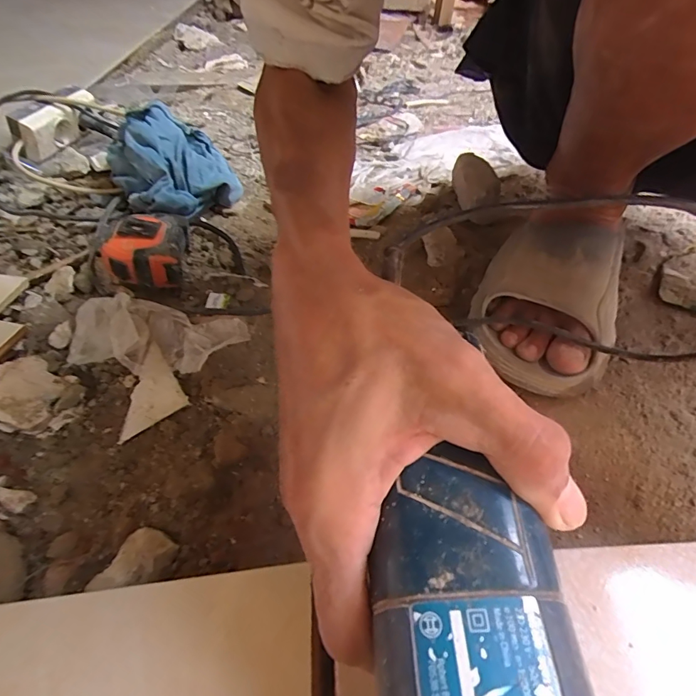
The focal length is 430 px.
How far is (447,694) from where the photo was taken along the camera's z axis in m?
0.111

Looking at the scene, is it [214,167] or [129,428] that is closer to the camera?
[129,428]

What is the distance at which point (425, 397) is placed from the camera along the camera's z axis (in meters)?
0.147

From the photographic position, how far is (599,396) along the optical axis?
14.40 inches

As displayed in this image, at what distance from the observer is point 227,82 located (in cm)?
95.0

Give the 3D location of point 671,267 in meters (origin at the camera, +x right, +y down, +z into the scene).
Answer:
(0.343, -0.085, 0.462)

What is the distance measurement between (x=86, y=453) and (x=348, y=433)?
0.284 metres

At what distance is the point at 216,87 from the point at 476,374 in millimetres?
1045

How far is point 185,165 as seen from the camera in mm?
543

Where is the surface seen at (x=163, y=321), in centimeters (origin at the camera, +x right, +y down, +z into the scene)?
(-16.9, -2.4, 39.5)

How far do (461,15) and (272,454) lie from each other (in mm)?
1543

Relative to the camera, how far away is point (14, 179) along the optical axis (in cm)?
65.5

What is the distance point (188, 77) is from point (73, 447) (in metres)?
0.966

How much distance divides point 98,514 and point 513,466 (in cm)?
30.3

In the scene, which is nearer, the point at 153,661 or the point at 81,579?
the point at 153,661

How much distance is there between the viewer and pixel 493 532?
0.133m

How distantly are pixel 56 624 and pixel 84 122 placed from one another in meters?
0.771

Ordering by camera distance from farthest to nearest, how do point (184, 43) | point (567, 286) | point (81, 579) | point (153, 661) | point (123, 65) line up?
point (184, 43)
point (123, 65)
point (567, 286)
point (81, 579)
point (153, 661)

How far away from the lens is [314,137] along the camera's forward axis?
0.896 feet

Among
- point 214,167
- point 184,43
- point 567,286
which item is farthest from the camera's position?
point 184,43

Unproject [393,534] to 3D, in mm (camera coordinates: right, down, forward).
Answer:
(15, 61, 141)

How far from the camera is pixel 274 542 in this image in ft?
0.977

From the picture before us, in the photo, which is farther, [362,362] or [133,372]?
[133,372]
